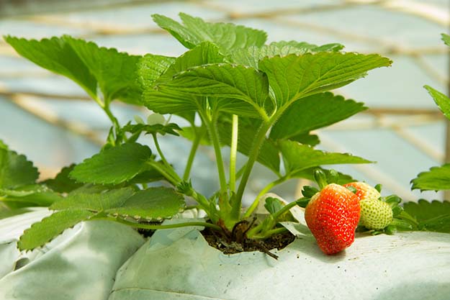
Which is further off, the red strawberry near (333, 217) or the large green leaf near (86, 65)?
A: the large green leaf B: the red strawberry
A: the large green leaf
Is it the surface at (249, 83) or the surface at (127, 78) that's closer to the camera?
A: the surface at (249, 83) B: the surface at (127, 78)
A: the surface at (249, 83)
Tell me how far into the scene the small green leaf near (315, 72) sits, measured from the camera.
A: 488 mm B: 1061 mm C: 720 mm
A: 488 mm
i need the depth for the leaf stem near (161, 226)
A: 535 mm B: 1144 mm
A: 535 mm
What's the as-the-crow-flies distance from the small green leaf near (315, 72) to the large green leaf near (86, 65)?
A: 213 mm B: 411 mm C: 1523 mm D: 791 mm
A: 213 mm
